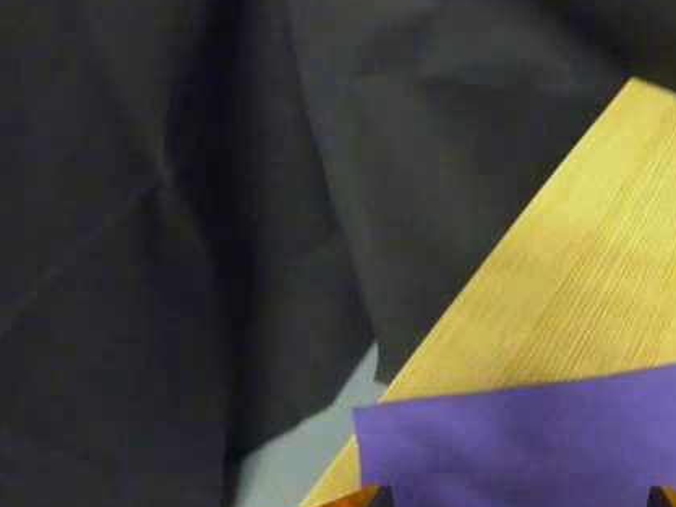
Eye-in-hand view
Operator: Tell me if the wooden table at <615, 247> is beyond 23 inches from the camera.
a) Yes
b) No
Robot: b) No
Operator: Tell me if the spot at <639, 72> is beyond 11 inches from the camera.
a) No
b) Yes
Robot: b) Yes
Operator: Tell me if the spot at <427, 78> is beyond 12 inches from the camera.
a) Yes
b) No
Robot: a) Yes
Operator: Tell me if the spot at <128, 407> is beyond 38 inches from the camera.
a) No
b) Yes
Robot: a) No
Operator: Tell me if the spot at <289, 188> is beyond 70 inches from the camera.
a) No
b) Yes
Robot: a) No
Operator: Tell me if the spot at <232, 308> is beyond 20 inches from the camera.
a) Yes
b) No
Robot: a) Yes
